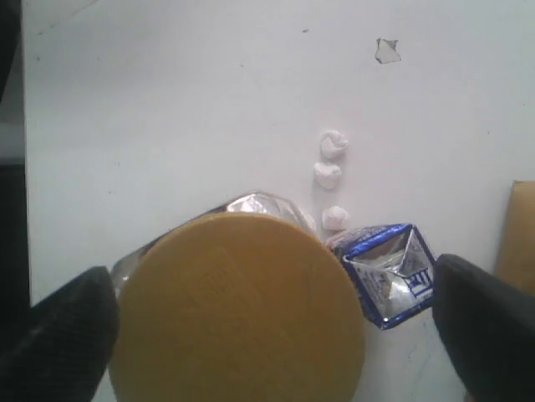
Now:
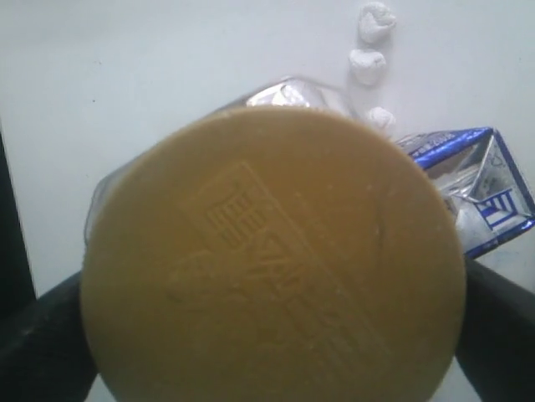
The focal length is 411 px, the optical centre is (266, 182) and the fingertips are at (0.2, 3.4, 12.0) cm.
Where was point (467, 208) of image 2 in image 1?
[398, 281]
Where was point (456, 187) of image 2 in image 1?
[389, 265]
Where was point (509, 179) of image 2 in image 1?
[425, 261]
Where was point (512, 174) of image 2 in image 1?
[427, 257]
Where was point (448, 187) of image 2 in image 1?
[383, 265]
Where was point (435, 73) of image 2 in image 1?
[379, 182]
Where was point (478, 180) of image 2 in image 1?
[404, 261]
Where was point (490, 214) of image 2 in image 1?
[414, 286]
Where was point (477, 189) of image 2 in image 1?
[404, 267]
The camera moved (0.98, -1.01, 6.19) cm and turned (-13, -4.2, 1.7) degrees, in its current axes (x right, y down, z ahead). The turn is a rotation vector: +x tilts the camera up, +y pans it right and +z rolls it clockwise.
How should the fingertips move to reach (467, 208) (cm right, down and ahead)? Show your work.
Match in image 1: (398, 281)
Lens distortion: small
Corrected for the turn = (398, 281) rotated by (13, 4.2, -1.7) degrees = (430, 183)
Shift in x = 430 - 467 = -37 px
Pixels from centre = 430 - 266 = 164 px
Depth = (focal length · move right - pixels from centre · move ahead) / shift = (411 · 0.98 - 164 · 6.19) / (-37) = (402.78 - 1015.16) / (-37) = -612.38 / (-37) = 16.6 cm
Right of the camera = (x - centre x) · depth / focal length = (467 - 266) · 16.6 / 411 = 8.1 cm
Down from the camera = (y - centre y) · depth / focal length = (208 - 182) · 16.6 / 411 = 1.1 cm
From the fingertips = (right, down, depth) - fingertips = (8.1, 1.1, 16.6) - (0.2, 3.4, 12.0) = (7.9, -2.3, 4.6) cm
Between the fingers? no
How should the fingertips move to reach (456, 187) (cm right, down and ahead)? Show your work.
Match in image 1: (389, 265)
Lens distortion: small
Corrected for the turn = (389, 265) rotated by (13, 4.2, -1.7) degrees = (421, 167)
Shift in x = 421 - 456 = -35 px
Pixels from centre = 421 - 266 = 155 px
Depth = (focal length · move right - pixels from centre · move ahead) / shift = (411 · 0.98 - 155 · 6.19) / (-35) = (402.78 - 959.45) / (-35) = -556.67 / (-35) = 15.9 cm
Right of the camera = (x - centre x) · depth / focal length = (456 - 266) · 15.9 / 411 = 7.4 cm
Down from the camera = (y - centre y) · depth / focal length = (187 - 182) · 15.9 / 411 = 0.2 cm
From the fingertips = (right, down, depth) - fingertips = (7.4, 0.2, 15.9) - (0.2, 3.4, 12.0) = (7.2, -3.2, 3.9) cm
Between the fingers? no
